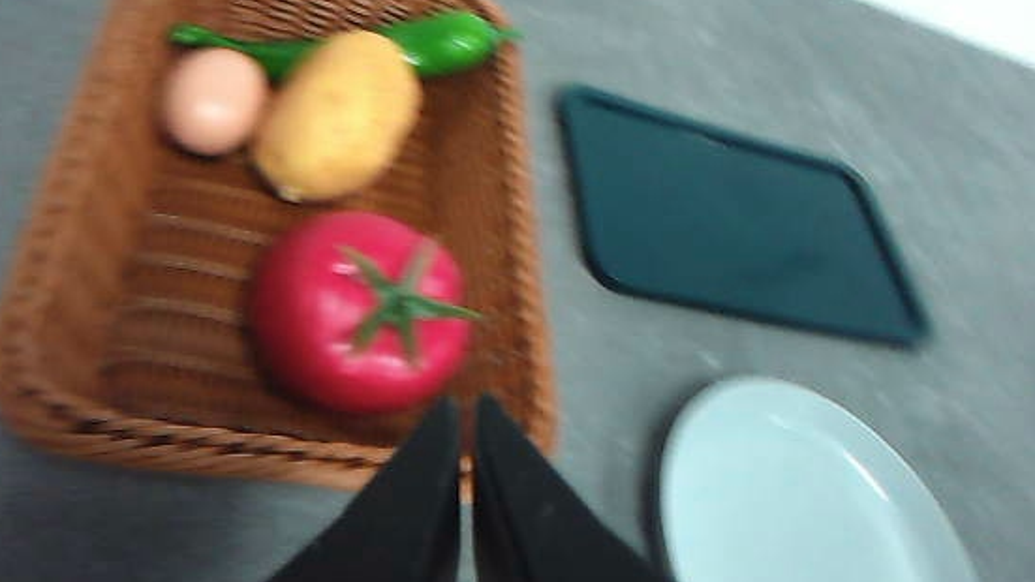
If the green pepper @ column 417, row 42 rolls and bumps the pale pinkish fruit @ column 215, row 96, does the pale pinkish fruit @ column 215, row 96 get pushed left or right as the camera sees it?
left
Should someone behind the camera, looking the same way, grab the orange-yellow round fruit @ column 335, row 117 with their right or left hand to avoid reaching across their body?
left
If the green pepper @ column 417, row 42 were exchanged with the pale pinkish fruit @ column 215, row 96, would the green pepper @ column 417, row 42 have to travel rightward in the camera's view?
no
